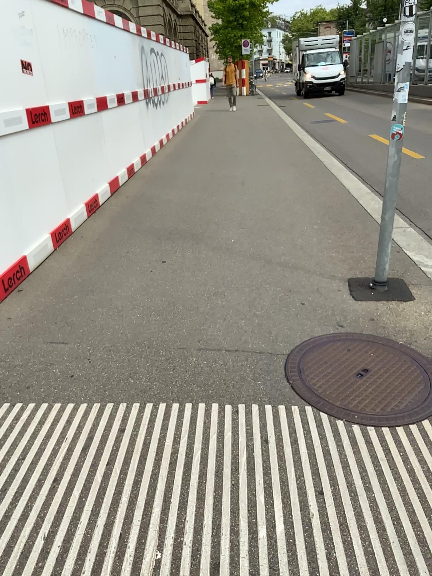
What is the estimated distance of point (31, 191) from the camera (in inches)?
147

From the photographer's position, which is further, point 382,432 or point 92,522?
point 382,432

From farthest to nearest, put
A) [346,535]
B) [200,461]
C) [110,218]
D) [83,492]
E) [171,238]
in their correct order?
[110,218]
[171,238]
[200,461]
[83,492]
[346,535]

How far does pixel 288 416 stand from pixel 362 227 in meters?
2.69

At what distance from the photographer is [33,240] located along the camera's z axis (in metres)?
3.73

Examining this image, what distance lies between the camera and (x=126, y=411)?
2.14m

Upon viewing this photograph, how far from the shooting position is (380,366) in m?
2.41

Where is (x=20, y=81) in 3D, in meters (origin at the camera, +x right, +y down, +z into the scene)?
(-1.45, -1.51, 3.53)

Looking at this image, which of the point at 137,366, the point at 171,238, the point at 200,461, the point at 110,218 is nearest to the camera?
the point at 200,461

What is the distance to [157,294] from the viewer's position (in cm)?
323

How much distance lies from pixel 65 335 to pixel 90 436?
0.91 meters

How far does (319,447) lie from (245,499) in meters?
0.40

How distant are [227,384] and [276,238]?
2.11 m

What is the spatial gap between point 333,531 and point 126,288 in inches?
86.3

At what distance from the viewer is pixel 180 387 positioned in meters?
2.30

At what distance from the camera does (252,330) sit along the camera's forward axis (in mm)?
2762

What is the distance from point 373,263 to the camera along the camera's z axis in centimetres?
351

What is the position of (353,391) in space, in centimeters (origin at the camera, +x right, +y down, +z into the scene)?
(64, 49, 224)

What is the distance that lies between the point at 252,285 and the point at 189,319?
0.61 m

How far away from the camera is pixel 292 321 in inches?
112

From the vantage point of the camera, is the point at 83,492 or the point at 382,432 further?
the point at 382,432

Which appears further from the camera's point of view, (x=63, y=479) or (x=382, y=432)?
(x=382, y=432)

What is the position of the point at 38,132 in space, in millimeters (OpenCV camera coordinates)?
(-1445, -1242, 3883)
